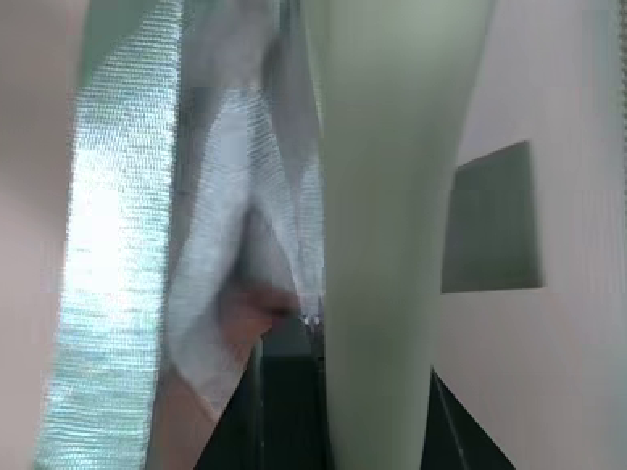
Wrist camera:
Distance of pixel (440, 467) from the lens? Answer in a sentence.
The depth is 6.3cm.
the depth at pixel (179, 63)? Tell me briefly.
Looks like 10.1cm.
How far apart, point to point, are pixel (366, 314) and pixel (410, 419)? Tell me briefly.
About 1.2cm.
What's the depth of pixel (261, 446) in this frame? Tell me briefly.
Close to 6.2cm.
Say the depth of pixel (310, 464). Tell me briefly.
Approximately 6.1cm.
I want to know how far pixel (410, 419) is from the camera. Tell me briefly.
Looks like 6.3cm.
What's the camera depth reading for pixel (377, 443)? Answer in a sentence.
It's about 6.2cm away.
